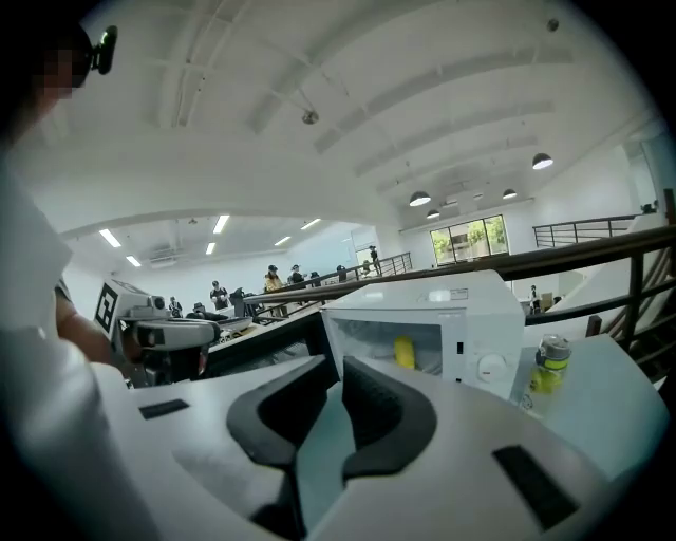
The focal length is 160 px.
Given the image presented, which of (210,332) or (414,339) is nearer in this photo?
(210,332)

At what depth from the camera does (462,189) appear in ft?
14.501

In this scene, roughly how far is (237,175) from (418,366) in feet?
8.989

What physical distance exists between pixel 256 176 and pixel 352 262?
152.61 inches

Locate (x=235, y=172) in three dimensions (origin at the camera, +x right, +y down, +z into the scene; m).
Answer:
(-1.453, -1.429, 1.803)

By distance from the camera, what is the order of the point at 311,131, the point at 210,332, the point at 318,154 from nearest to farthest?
the point at 210,332 < the point at 311,131 < the point at 318,154

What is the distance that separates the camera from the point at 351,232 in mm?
5460

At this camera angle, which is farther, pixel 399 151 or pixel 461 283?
pixel 399 151

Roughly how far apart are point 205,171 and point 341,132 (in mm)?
2516

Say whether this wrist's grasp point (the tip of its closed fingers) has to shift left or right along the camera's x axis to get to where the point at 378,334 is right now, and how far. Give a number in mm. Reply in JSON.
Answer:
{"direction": "right", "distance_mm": 159}

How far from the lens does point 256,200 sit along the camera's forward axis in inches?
80.60

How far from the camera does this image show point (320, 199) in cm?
304.8

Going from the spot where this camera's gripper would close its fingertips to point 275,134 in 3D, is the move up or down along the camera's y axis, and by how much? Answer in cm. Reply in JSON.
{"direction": "up", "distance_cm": 239.9}

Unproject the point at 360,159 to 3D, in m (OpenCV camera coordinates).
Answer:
(0.564, -2.853, 3.445)

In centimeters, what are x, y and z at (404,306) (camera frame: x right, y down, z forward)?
(11.2, 5.6, 25.6)

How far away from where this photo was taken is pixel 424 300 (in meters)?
0.257

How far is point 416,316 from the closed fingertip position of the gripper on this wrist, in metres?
0.187

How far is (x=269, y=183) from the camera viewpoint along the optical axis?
87.41 inches

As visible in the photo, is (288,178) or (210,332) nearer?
(210,332)

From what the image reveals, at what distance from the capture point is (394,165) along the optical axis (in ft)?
12.068

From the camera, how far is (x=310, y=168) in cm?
289.4

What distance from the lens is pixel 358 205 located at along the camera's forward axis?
406.4cm

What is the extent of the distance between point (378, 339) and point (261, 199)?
2435 millimetres

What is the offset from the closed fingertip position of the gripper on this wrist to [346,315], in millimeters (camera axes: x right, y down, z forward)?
(27, 39, 239)

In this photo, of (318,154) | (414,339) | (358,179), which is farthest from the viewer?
(358,179)

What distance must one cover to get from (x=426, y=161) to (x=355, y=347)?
509.1 centimetres

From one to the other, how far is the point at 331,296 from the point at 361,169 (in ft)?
13.787
